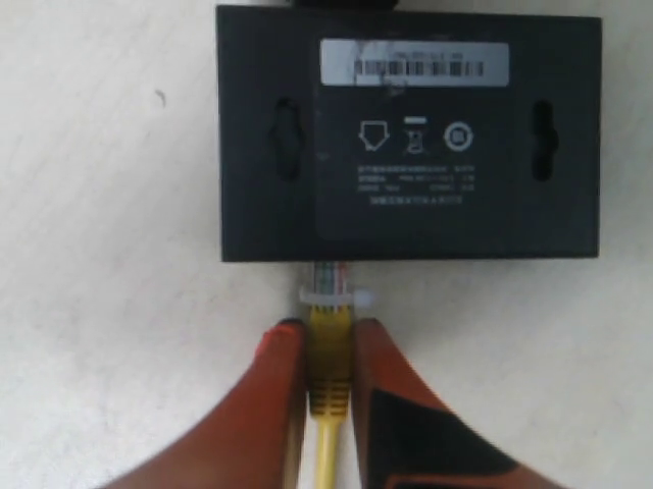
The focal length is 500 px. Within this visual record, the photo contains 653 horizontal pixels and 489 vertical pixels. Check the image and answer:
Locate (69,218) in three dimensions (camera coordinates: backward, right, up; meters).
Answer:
(-0.124, -0.062, 0.001)

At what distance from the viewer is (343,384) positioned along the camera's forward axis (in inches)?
4.42

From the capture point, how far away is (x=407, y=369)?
0.09 m

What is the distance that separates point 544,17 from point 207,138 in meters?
0.08

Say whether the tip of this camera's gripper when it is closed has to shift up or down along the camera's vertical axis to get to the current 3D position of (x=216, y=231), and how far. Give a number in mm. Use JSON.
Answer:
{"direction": "up", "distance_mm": 29}

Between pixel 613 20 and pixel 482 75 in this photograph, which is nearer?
pixel 482 75

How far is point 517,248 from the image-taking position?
11.0 centimetres

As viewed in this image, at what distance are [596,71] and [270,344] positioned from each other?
9.0cm

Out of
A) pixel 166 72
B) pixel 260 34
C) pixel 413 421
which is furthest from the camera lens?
pixel 166 72

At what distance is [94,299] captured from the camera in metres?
0.12

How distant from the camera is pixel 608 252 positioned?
0.14 m

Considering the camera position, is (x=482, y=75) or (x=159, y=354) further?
(x=159, y=354)

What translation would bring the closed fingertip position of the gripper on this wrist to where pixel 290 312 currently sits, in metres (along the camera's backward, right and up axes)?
(-0.010, -0.011, 0.008)

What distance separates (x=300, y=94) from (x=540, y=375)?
100mm

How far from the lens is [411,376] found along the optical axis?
0.09 m

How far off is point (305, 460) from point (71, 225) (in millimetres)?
83

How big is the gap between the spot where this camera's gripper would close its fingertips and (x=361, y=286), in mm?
21

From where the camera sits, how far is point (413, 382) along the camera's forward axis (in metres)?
0.09

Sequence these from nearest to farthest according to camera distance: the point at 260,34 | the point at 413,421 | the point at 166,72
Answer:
the point at 413,421 < the point at 260,34 < the point at 166,72

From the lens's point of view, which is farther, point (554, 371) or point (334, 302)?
point (554, 371)

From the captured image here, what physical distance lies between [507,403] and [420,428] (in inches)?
2.97

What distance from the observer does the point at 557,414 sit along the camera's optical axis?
13.9 cm

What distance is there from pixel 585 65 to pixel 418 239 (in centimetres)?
5.2

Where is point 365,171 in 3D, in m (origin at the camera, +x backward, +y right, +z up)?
(-0.105, 0.009, 0.011)

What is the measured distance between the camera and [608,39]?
0.14 meters

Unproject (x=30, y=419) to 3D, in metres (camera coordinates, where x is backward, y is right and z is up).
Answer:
(-0.124, -0.072, -0.048)

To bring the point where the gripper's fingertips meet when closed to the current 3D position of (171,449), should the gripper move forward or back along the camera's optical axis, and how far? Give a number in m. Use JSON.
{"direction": "back", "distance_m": 0.052}
